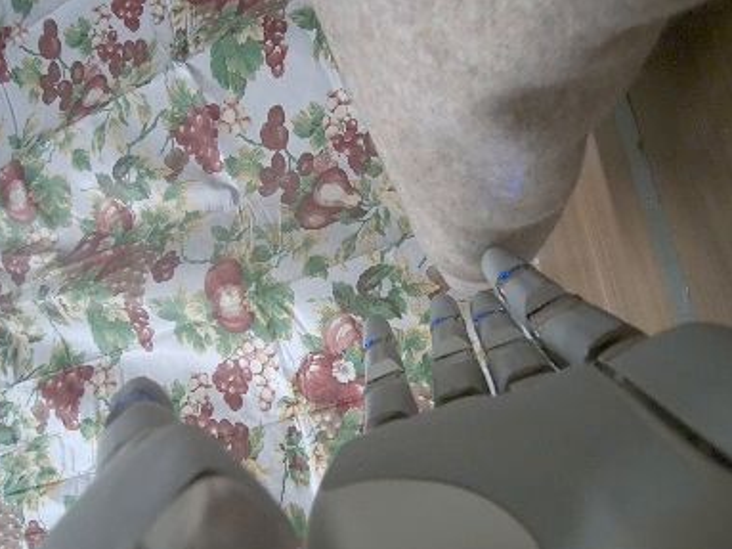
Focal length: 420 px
(1) Point x=486, y=58 is how far from the camera? Roughly is fine.
Solution: 4 inches.
(2) Point x=12, y=431 is how far from the camera? Roughly is fine.
Solution: Maybe 24 inches.
(3) please estimate depth for point x=325, y=439
Roughly is fine.
Solution: Its depth is about 21 inches.
(4) Between point x=60, y=222 and point x=308, y=261, what's closest to the camera?
Solution: I'd say point x=308, y=261.
(5) How far away from the viewer does point x=197, y=196 sit? Roughly is fine.
Solution: Point x=197, y=196 sits about 24 inches away.
(6) Determine the distance from point x=216, y=205 to point x=12, y=431. Roughly is fine.
Solution: Just about 18 inches.
(7) Guess how far point x=216, y=205 is from the lens. Roughly is fine.
Solution: Looks like 24 inches.
